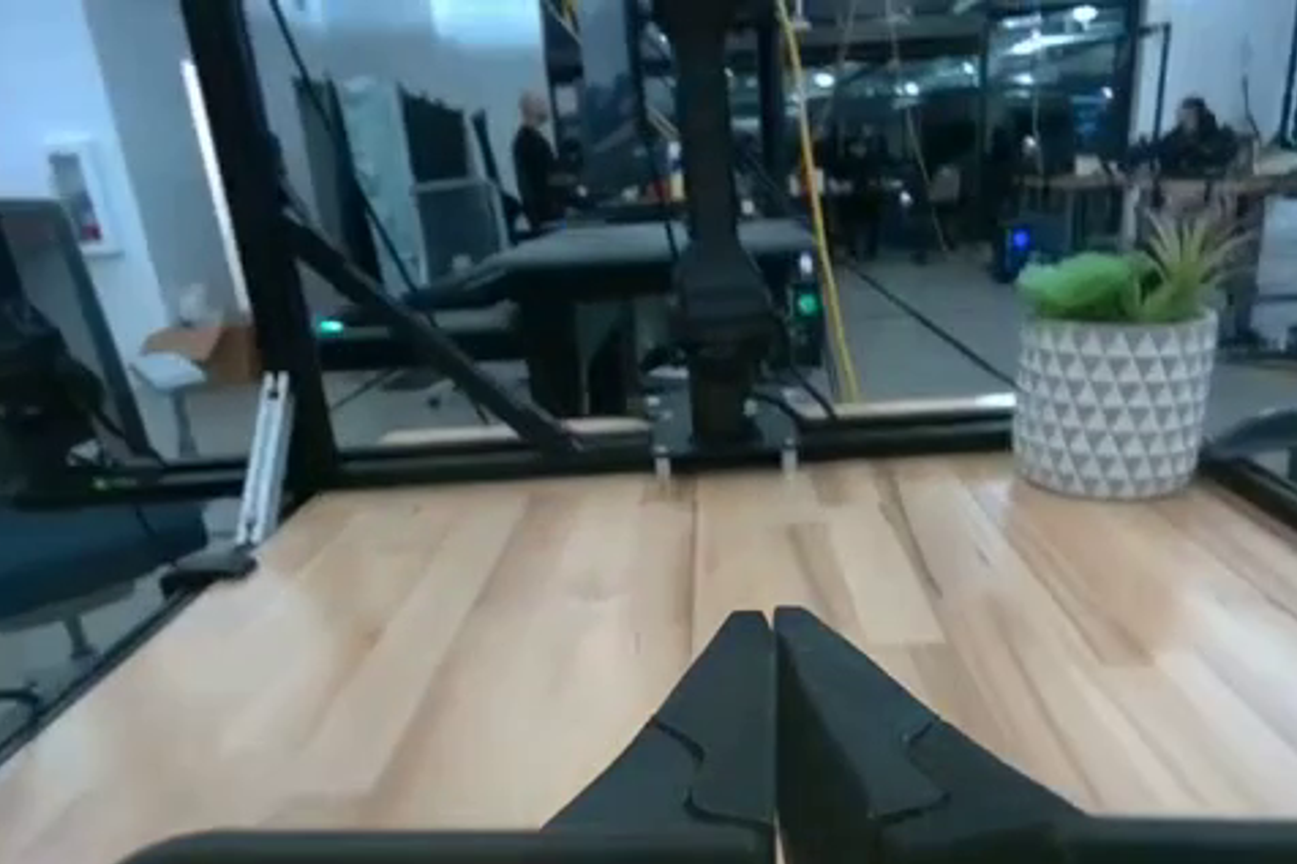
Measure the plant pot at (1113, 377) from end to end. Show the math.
Real span: about 12.2 cm
Opposite edges: (1115, 325), (1115, 497)
Apparent span = 497 - 325 = 172 px
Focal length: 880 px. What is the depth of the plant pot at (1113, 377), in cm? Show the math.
Depth = focal length * real span / apparent span = 880 * 12.2 / 172 = 62.4 cm
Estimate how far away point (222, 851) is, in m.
0.03
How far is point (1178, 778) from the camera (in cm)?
35.5
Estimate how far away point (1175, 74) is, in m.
5.15
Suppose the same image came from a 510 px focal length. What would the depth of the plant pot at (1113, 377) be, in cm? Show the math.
Depth = focal length * real span / apparent span = 510 * 12.2 / 172 = 36.2 cm
